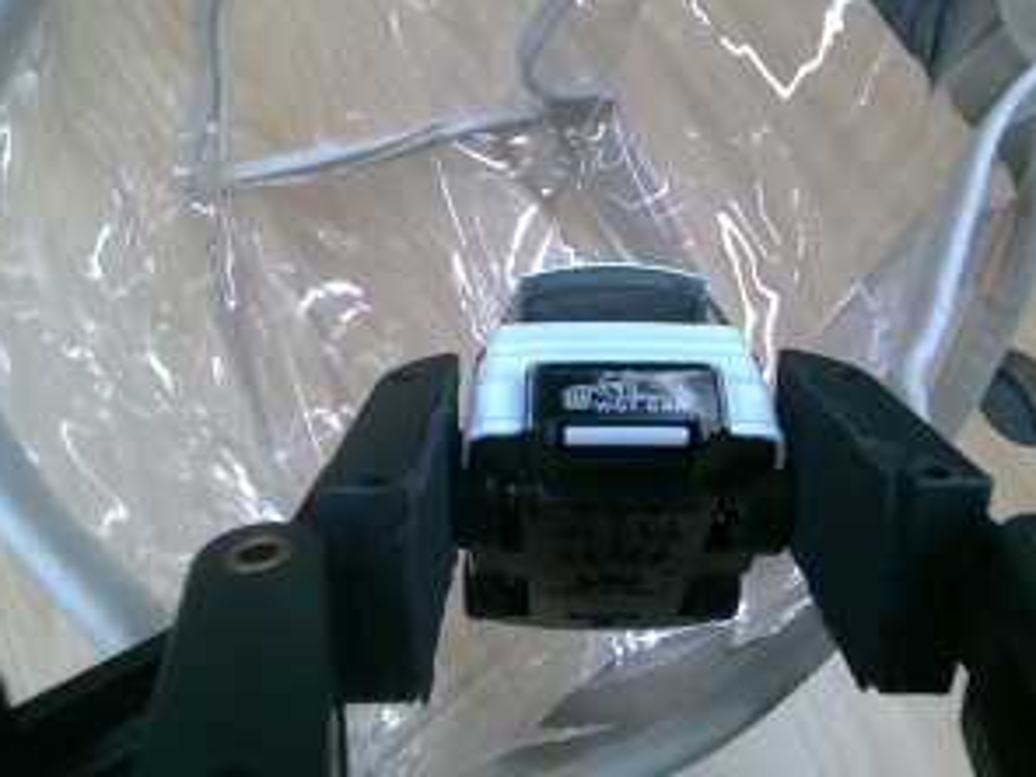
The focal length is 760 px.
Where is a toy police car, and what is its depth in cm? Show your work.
Position in the image: (621, 502)
Endpoints: (463, 446), (782, 446)
Apparent size = 782 - 463 = 319 px
Actual size ≈ 3.9 cm
Depth = focal length · actual size / apparent size = 760 · 3.9 / 319 = 9.3 cm
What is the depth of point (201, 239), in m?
0.303
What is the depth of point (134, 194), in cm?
30.9
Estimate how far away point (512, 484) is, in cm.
9.2
